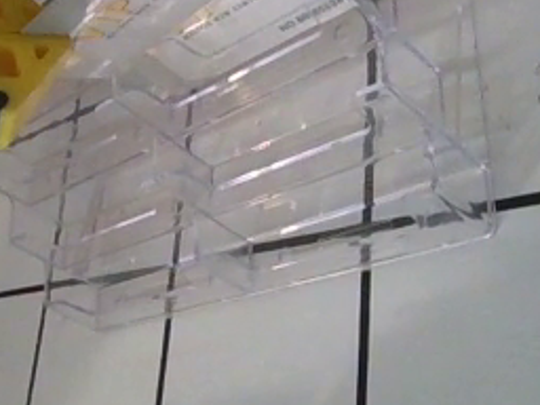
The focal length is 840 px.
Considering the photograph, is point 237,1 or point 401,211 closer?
point 237,1

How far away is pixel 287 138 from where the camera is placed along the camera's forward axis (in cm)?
33.6

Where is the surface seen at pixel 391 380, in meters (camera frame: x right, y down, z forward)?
(0.037, 0.055, 0.272)

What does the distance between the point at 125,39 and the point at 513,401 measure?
0.525 feet

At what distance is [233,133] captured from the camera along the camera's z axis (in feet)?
1.180

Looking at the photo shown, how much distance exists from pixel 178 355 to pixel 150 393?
2.1 cm

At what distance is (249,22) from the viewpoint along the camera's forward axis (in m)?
0.273

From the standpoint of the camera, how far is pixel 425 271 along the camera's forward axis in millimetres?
276

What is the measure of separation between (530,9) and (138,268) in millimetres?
194

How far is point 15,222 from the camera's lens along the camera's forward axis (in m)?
0.465

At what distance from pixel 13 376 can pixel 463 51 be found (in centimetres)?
27.4

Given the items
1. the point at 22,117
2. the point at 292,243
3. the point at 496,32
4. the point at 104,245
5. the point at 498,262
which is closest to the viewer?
the point at 22,117

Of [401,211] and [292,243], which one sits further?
[292,243]

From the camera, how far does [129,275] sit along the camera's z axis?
37.9 cm

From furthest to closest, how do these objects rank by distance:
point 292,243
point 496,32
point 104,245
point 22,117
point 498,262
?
1. point 104,245
2. point 292,243
3. point 496,32
4. point 498,262
5. point 22,117

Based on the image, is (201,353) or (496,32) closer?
(496,32)

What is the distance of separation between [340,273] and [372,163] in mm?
40

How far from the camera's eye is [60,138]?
0.461 metres

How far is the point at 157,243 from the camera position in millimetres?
373

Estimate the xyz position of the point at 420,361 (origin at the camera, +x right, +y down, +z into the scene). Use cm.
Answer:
(4.5, 4.8, 26.7)

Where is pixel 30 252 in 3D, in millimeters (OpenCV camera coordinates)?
(-131, 27, 445)

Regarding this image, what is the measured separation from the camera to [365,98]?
1.032 feet

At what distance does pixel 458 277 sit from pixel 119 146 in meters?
0.207
